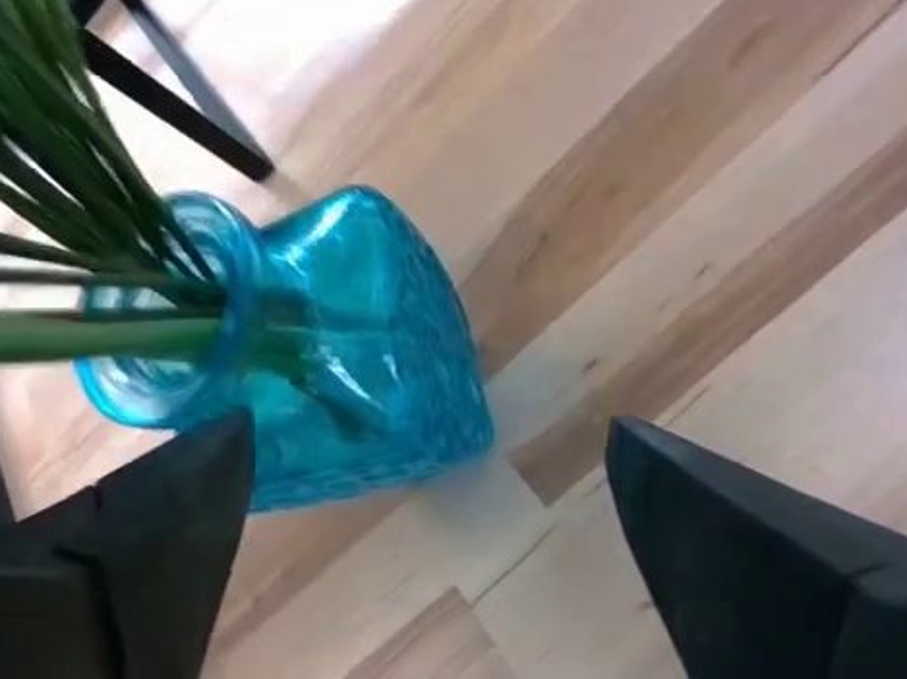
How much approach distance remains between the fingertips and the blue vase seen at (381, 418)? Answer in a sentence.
Moving straight along its axis, the tool tip reaches the level of the blue vase seen at (381, 418) after 0.033 meters.
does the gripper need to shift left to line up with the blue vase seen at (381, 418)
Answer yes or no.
Yes
